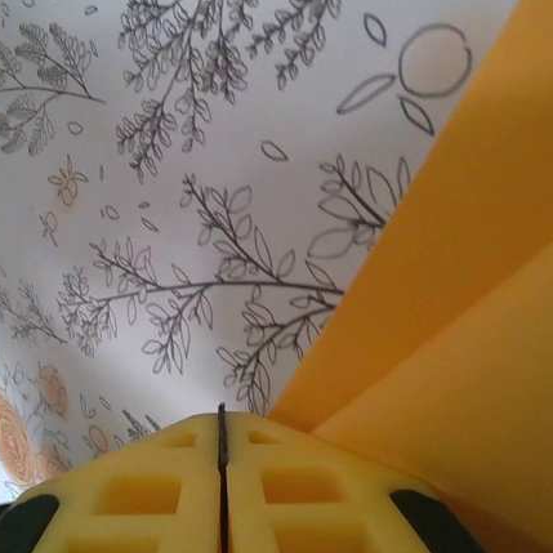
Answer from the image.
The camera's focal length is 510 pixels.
Question: Give the up/down error between the gripper's forward axis and the sheet near (107,168), measured in the wrist camera view. [cm] No need to be exact. Format: JSON Count down as positive.
Answer: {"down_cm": -4}

Question: Would lining up on the sheet near (107,168) mean heading right? Format: JSON
Answer: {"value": false}

Question: How much further along its pointing direction must the tool tip go to reach the level of the sheet near (107,168), in cm? No need to be exact. Format: JSON
Answer: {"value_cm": 4}

